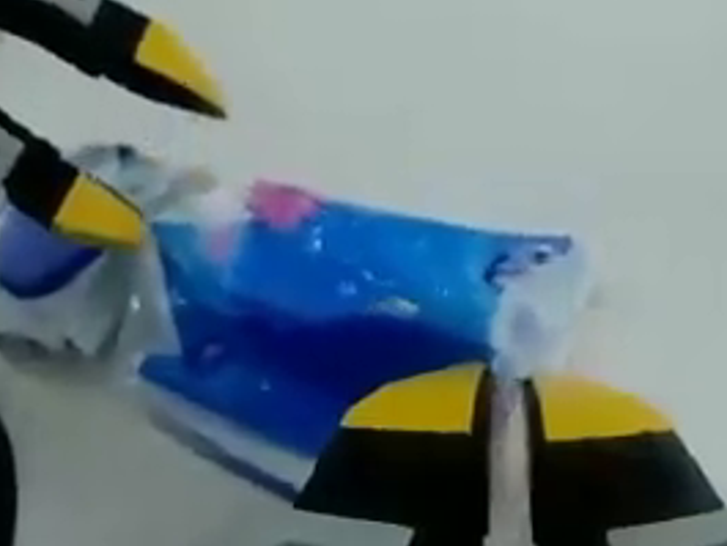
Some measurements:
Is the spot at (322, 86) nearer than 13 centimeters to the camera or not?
nope
